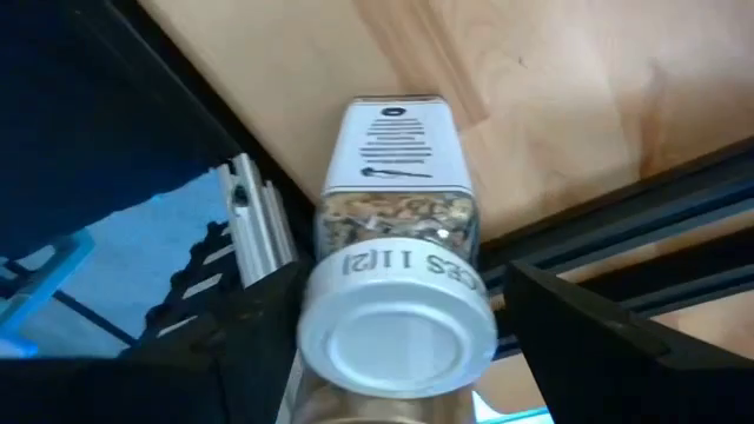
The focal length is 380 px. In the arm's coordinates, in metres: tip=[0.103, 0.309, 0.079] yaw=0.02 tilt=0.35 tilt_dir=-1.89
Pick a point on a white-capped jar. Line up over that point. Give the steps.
White-capped jar: pixel (396, 283)
Spot straight below the gripper: (412, 274)
Gap right in the picture ~ -0.005 m
Gap up in the picture ~ 0.022 m (as if seen from straight overhead; perspective puts the point's pixel below the landing spot)
Picture right, in the arm's axes = (cos(yaw), sin(yaw)) = (cos(0.02), sin(0.02)) = (1.000, 0.020)
Picture up, in the arm's axes = (-sin(yaw), cos(yaw)) = (-0.020, 1.000)
Move = gap right * picture right + gap up * picture up = -0.005 * (1.000, 0.020) + 0.022 * (-0.020, 1.000) = (-0.005, 0.022) m
Goal = tip + move = (0.103, 0.309) + (-0.005, 0.022) = (0.098, 0.331) m
Length of the move = sqrt((-0.005)**2 + 0.022**2) = 0.023 m
Lined up before moving (within 0.02 m)? 0.023 >= 0.02, so no
